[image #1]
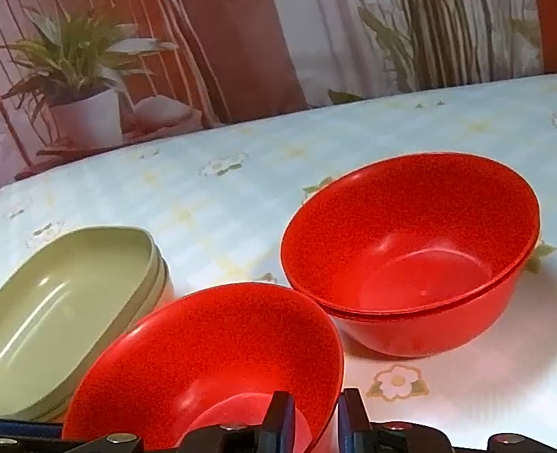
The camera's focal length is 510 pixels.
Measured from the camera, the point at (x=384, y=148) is 40.3 cm away.
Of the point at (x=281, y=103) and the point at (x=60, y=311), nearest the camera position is the point at (x=60, y=311).
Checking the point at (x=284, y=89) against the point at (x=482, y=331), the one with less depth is the point at (x=482, y=331).
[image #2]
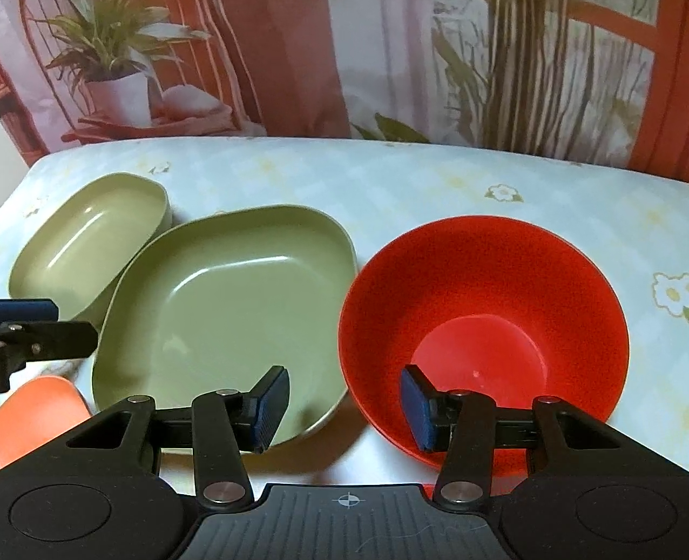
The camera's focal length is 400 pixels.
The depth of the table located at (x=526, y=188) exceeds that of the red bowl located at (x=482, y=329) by 7.4 cm.
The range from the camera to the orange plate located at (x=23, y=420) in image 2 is 18.3 cm.
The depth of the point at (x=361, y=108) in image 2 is 38.4 cm.
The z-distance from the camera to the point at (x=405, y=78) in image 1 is 56.4 cm.
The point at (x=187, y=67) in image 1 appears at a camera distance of 64.5 cm.
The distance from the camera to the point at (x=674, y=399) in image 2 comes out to 15.1 cm.
